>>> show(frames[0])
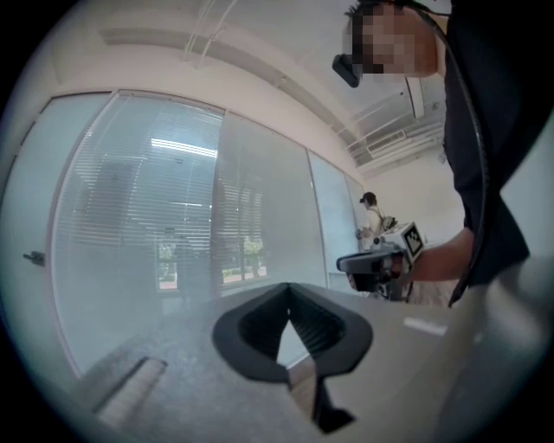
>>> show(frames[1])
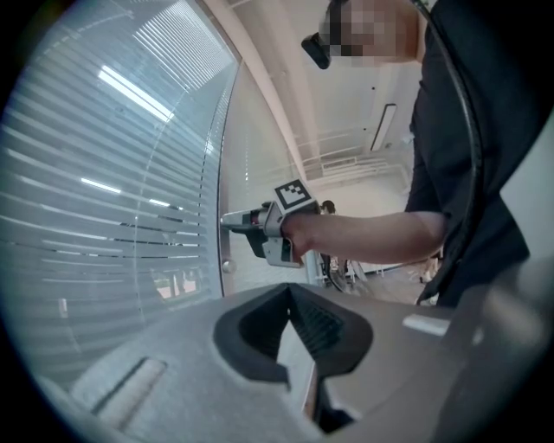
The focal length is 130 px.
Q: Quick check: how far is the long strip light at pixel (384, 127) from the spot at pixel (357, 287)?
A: Approx. 2.81 m.
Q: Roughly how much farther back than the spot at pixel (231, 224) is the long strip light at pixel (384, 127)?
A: Approx. 1.20 m.
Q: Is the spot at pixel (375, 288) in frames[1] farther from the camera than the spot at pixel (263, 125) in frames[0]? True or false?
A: True.
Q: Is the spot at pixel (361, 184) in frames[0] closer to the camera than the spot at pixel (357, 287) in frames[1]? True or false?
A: False.
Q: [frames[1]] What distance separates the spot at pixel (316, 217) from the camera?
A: Approx. 0.22 m.
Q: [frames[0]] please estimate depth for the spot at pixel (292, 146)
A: Approx. 1.32 m.
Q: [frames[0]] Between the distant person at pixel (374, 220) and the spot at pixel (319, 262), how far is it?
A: Approx. 0.85 m.
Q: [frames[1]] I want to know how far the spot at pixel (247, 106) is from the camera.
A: Approx. 0.55 m.
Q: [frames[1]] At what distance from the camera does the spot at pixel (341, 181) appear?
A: Approx. 3.23 m.
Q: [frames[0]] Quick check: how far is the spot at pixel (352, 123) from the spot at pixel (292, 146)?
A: Approx. 1.75 m.
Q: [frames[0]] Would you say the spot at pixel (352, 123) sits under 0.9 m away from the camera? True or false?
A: False.
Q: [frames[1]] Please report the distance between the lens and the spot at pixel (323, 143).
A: Approx. 2.58 m.
